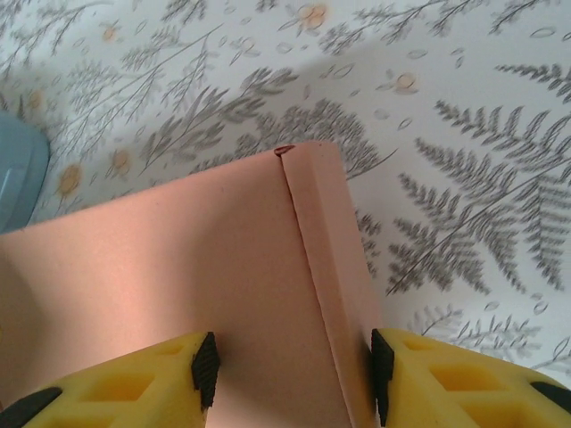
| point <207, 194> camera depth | 9.4 cm |
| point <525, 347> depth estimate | 13.5 cm |
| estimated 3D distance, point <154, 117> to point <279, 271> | 17.4 cm |
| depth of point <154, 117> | 21.9 cm |
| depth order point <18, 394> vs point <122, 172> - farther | Point <122, 172> |
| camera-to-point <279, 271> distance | 8.5 cm |
